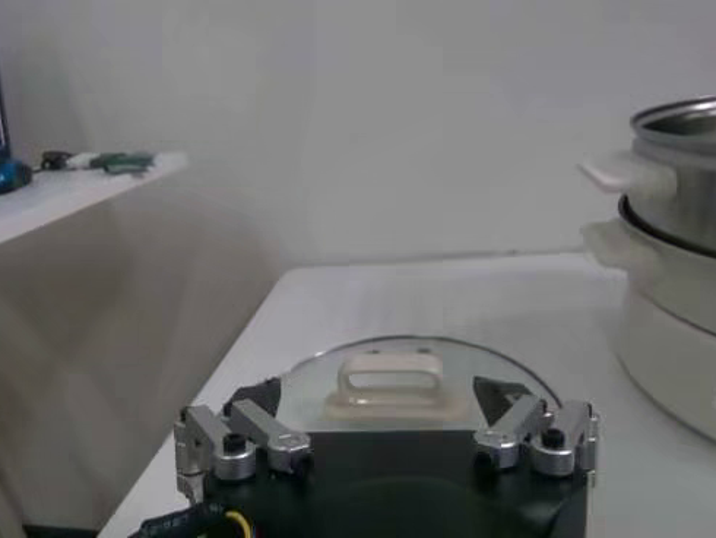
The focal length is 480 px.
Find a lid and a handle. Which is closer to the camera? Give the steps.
Lid: pixel (383, 383), depth ≈ 41.1 cm
Handle: pixel (620, 173), depth ≈ 34.0 cm
Compare the depths: 34.0 < 41.1
Closer: handle
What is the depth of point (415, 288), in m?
0.67
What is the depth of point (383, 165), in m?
0.71
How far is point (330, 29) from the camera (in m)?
0.64
